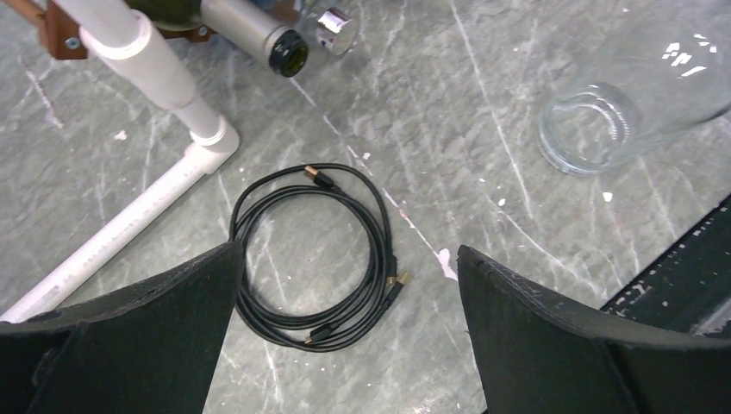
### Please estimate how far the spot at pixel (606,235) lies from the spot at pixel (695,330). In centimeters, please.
The distance is about 11.2 centimeters.

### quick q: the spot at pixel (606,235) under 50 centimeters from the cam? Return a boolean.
True

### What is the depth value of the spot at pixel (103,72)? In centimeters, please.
Close to 40.3 centimeters.

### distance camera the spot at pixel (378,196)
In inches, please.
14.5 inches from the camera.

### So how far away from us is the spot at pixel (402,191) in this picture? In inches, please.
It's roughly 14.7 inches from the lens.

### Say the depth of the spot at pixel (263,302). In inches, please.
Somewhere near 13.9 inches.

